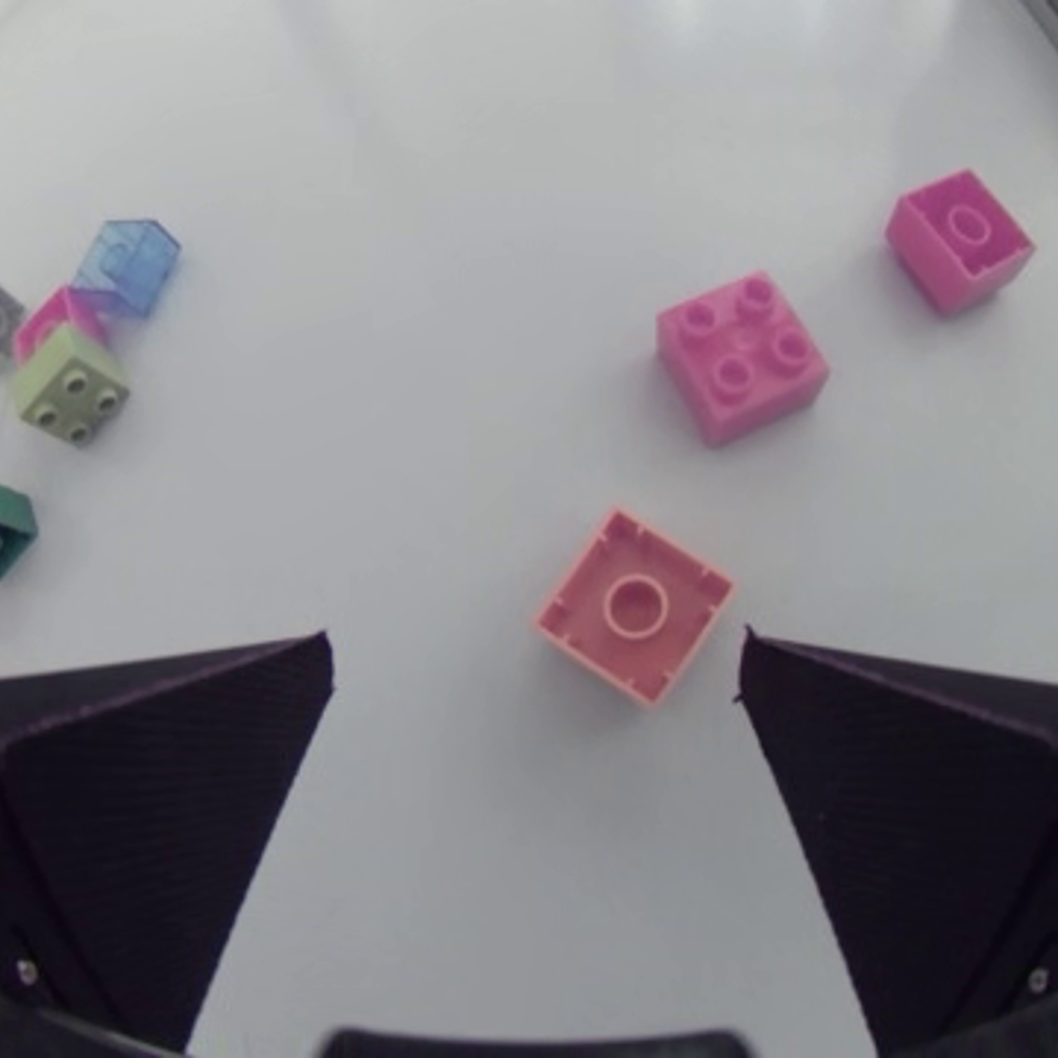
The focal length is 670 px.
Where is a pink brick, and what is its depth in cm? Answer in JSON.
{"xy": [630, 612], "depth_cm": 13.5}
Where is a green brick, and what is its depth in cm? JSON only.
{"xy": [69, 383], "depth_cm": 17.5}
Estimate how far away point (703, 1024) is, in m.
0.120
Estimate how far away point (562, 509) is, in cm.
16.4
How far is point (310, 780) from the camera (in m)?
0.154
